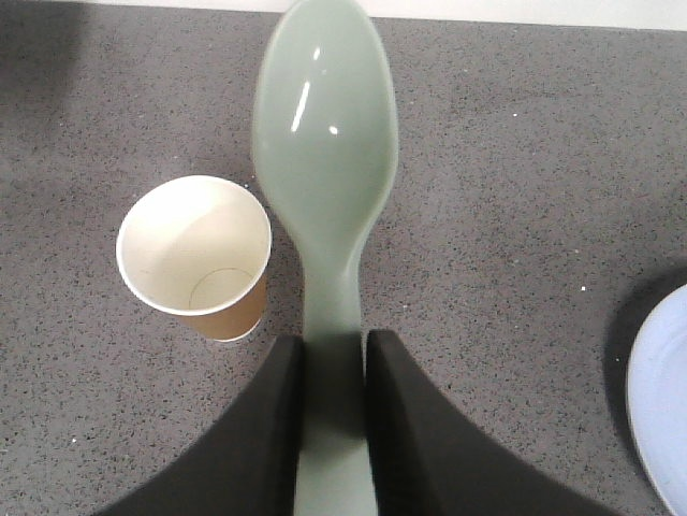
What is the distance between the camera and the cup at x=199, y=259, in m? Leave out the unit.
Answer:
0.402
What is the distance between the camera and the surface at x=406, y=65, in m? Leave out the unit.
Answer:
0.533
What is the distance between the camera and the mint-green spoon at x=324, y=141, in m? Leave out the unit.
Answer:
0.155
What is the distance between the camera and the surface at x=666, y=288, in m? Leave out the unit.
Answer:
0.437
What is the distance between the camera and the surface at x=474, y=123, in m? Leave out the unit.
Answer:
0.505
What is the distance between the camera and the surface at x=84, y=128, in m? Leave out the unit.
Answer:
0.491
